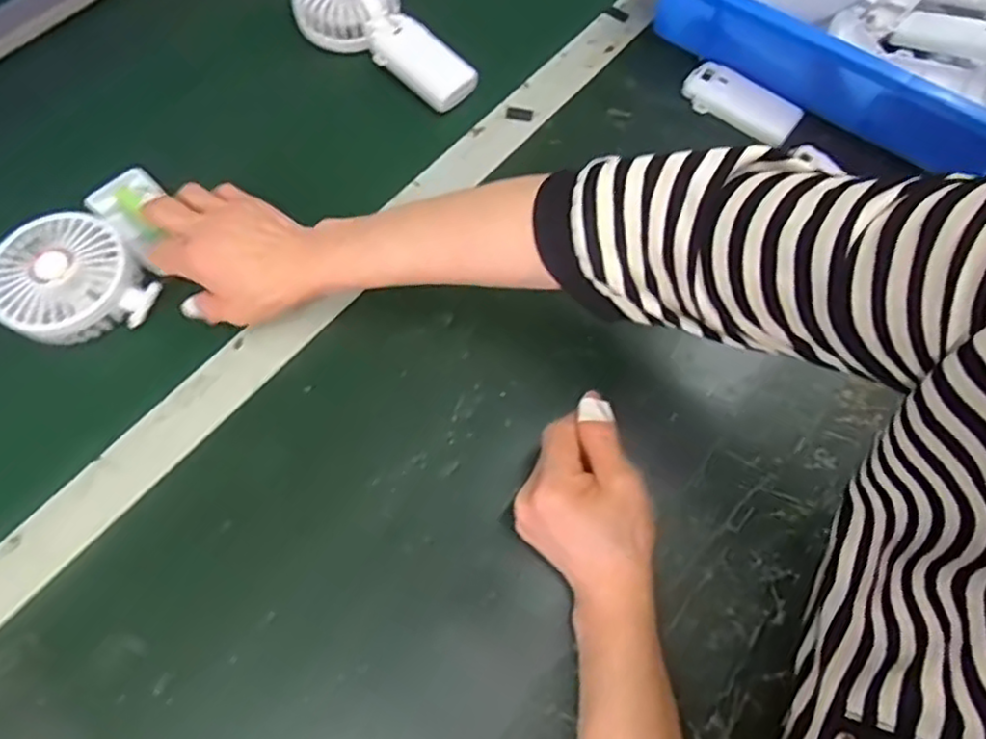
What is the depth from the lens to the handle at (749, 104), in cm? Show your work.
Edges: (687, 76), (793, 130)
Actual size across the line of sight ≈ 9.7 cm
Size in the image = √((793 − 687)² + (130 − 76)²) = 119 px
Focal length ≈ 680 px
Depth = focal length × actual size / size in the image = 680 × 9.7 / 119 = 55.4 cm
